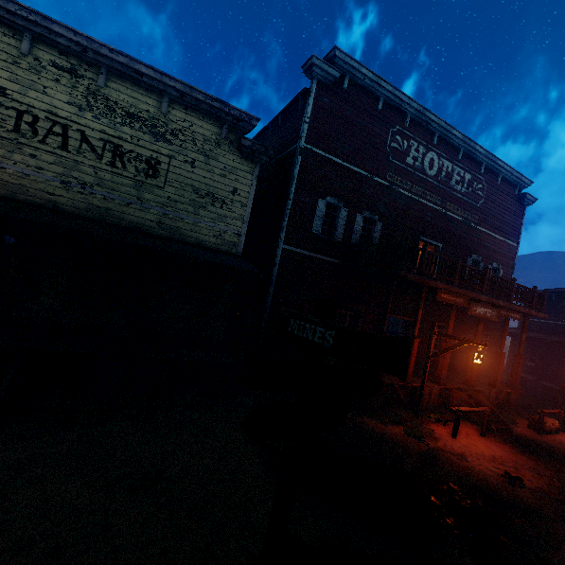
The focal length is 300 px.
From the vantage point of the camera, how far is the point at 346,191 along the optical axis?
500 inches

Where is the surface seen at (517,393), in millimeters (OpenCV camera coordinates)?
(11299, 5320, 14599)

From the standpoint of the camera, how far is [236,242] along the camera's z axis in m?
10.6

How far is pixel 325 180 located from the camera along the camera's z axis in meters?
12.2

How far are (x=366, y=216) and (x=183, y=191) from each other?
7.70 m

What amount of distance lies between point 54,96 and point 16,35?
1.49 m

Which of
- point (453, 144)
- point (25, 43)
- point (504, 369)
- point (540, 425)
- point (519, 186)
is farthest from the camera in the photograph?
point (504, 369)

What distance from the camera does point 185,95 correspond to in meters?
9.35

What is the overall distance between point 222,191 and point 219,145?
59.5 inches

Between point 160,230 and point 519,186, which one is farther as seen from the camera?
point 519,186

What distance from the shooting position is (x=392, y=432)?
8.84 meters

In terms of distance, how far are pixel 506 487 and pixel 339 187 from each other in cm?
1065

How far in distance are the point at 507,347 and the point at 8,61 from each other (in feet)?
178

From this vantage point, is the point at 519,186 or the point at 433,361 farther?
the point at 519,186

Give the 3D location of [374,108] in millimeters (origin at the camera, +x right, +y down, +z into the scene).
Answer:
(3943, -7512, 13016)

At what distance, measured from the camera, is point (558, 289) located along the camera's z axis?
72.7 feet

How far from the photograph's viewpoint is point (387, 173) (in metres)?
13.6

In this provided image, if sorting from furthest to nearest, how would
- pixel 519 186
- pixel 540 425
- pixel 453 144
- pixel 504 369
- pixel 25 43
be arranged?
1. pixel 504 369
2. pixel 519 186
3. pixel 453 144
4. pixel 540 425
5. pixel 25 43

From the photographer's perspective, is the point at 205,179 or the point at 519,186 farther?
the point at 519,186

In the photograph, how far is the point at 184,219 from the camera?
32.1 feet

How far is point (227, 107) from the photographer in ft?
32.3

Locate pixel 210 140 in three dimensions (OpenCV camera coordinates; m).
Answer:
(-2.38, -4.69, 9.98)

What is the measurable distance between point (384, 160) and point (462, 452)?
11.4 m
